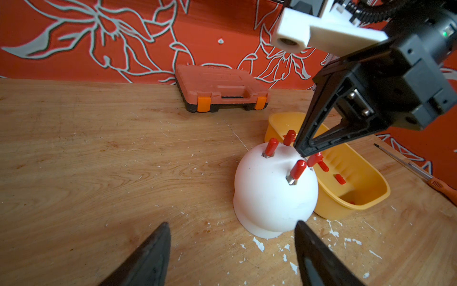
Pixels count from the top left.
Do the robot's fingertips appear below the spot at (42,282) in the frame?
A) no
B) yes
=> A
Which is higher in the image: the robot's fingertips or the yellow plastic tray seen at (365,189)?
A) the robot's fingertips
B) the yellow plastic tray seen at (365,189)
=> B
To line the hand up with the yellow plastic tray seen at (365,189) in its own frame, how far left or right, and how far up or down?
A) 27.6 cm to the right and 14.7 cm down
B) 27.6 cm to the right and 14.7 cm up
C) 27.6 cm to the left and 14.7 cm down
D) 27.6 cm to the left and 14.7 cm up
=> A
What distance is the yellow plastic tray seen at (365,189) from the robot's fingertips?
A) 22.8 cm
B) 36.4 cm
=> B
